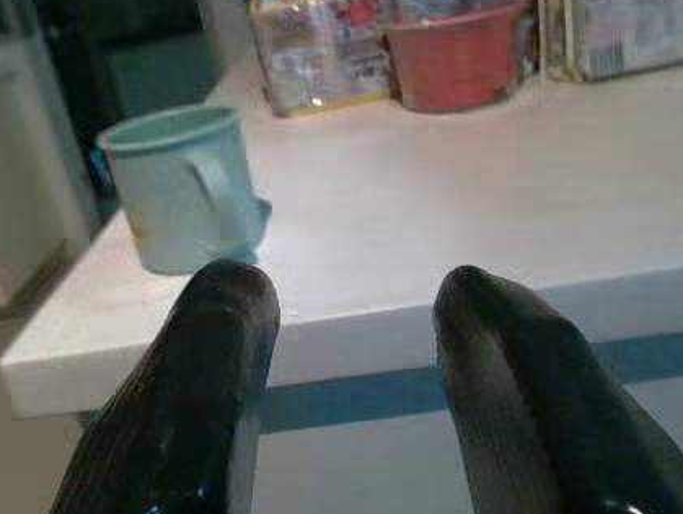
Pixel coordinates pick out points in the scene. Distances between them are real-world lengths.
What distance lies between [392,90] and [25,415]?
1.632ft

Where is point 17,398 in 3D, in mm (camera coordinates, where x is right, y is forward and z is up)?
(-158, 317, -69)

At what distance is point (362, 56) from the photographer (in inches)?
26.58

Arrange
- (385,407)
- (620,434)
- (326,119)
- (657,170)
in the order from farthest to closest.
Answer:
(326,119) → (657,170) → (385,407) → (620,434)

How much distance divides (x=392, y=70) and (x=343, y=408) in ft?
1.42

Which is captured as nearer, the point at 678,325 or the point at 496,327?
the point at 496,327

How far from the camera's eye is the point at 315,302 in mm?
328

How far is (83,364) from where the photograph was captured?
1.034ft

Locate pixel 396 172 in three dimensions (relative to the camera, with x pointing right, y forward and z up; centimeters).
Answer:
(4.0, 48.7, 6.2)

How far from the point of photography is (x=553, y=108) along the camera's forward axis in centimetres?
56.1

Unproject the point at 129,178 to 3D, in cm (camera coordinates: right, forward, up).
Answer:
(-11.2, 34.5, 4.1)

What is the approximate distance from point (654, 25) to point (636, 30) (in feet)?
0.05

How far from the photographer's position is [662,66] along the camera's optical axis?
60.5cm

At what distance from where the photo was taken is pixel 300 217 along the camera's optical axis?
43.7 centimetres

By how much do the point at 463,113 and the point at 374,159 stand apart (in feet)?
0.40

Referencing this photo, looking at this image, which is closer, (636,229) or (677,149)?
(636,229)

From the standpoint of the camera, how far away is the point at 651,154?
432mm

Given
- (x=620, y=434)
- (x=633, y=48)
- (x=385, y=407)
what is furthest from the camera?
(x=633, y=48)

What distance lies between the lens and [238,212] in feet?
1.25

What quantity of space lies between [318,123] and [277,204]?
0.21 m

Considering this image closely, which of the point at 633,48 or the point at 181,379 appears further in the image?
the point at 633,48

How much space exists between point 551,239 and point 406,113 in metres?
0.31

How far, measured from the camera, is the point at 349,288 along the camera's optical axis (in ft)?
1.10
